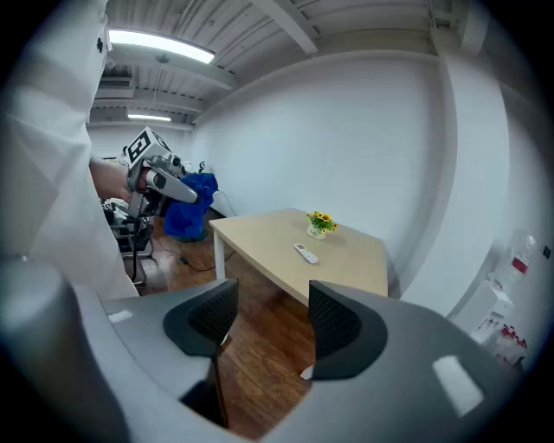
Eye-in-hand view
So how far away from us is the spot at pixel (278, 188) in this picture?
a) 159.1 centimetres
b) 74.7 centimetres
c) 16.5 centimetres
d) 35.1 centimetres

a

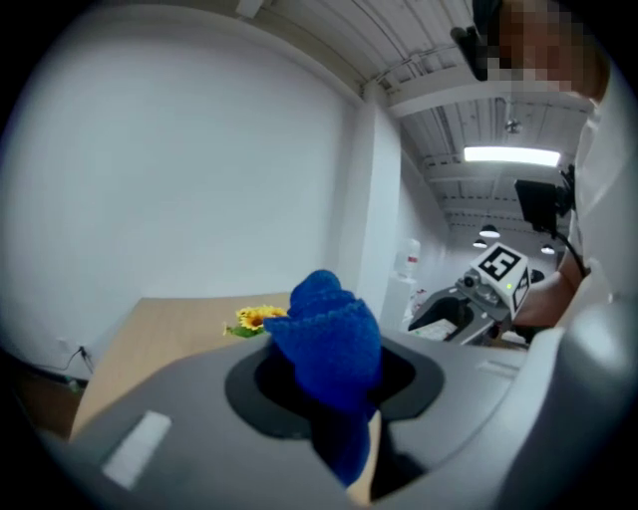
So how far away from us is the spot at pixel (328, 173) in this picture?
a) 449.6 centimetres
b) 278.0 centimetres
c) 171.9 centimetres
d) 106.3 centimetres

d

